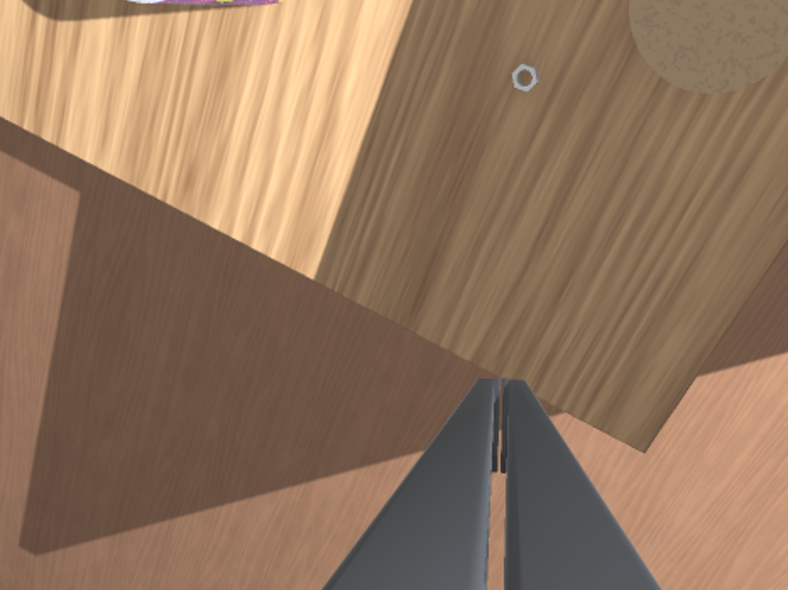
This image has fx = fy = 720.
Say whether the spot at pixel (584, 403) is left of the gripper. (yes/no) No
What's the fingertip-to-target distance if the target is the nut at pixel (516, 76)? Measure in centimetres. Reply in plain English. The distance from the fingertips to the nut at pixel (516, 76) is 25.7 centimetres.
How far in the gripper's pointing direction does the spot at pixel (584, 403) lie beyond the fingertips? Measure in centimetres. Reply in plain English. The remaining forward travel before the fingers are even with the spot at pixel (584, 403) is 21.0 centimetres.
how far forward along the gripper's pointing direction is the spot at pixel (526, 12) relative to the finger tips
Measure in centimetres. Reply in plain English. Only counting the approach direction, the spot at pixel (526, 12) is forward of the fingertip plane by 27.0 centimetres.
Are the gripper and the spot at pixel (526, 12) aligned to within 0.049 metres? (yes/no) Yes
